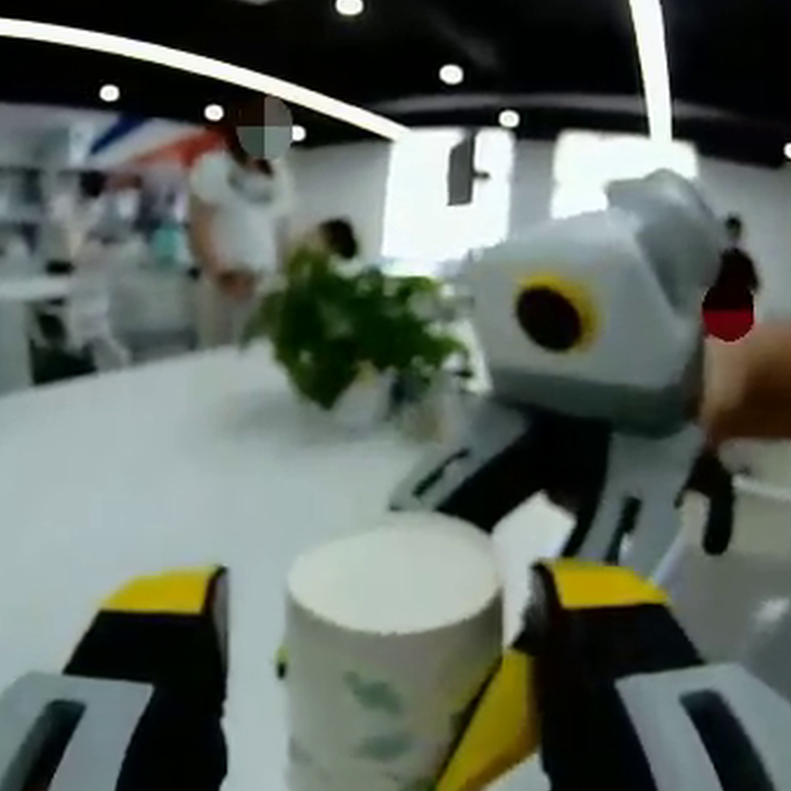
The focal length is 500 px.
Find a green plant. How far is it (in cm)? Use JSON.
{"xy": [340, 324], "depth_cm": 76.5}
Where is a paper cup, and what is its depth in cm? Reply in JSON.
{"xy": [396, 604], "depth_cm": 9.9}
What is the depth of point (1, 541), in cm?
44.0
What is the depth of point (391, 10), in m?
3.09
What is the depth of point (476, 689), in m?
0.10
